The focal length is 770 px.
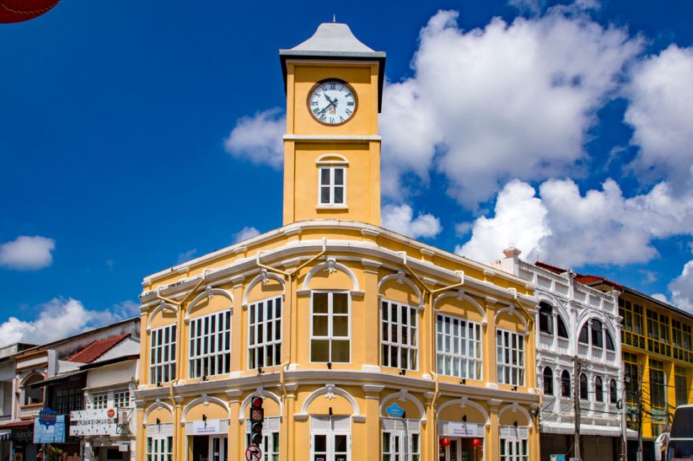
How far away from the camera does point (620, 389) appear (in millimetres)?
44396

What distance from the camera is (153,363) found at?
1336 inches

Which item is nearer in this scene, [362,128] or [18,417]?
[362,128]

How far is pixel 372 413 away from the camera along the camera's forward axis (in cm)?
2603

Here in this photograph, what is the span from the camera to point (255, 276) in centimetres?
2881

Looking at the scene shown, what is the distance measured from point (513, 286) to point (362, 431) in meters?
12.6

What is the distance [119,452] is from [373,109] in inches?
851

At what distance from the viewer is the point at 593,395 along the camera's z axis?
1653 inches

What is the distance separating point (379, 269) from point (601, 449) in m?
23.8

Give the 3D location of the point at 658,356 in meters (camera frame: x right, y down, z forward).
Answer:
(20.62, 8.36, 50.05)

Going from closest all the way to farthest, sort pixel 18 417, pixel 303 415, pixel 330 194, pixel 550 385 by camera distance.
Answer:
1. pixel 303 415
2. pixel 330 194
3. pixel 550 385
4. pixel 18 417

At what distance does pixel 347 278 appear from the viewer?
2701 centimetres

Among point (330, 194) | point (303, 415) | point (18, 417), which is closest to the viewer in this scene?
point (303, 415)

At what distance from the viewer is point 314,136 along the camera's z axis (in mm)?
30738

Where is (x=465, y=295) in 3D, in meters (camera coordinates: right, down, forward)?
(4.98, 2.71, 31.82)

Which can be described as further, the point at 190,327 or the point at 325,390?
the point at 190,327

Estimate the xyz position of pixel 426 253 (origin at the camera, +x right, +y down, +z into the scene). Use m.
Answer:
(3.16, 0.90, 30.29)

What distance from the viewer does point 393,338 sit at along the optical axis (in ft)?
91.8

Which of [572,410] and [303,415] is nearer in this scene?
[303,415]

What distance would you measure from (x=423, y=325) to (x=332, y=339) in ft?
14.6

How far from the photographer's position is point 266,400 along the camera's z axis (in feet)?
89.1

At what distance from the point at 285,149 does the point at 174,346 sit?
383 inches

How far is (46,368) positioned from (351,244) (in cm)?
2761
